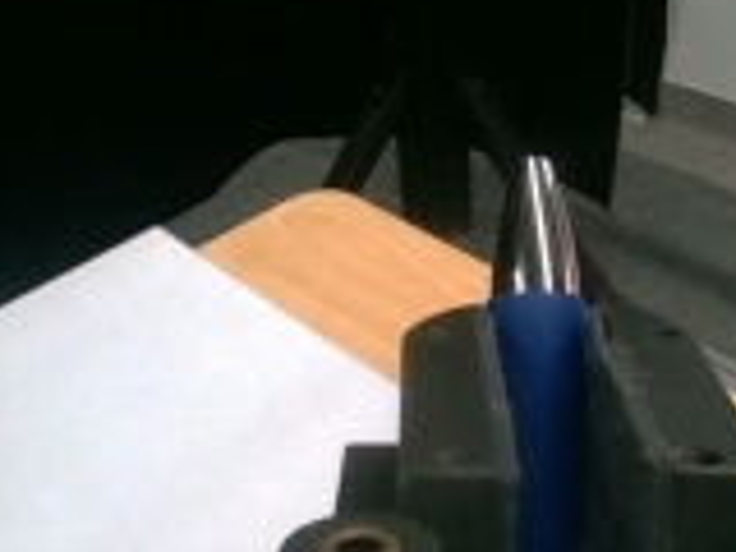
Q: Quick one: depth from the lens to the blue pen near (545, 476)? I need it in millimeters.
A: Estimated at 94 millimeters.
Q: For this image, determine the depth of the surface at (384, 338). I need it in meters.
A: The depth is 0.429 meters.
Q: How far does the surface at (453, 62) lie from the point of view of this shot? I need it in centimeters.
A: The surface at (453, 62) sits about 139.3 centimeters away.
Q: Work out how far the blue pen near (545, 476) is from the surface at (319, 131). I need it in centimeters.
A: About 126.3 centimeters, straight-line.
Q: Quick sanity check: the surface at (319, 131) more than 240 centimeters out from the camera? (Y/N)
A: N.
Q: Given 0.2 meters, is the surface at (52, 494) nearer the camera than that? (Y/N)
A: N.
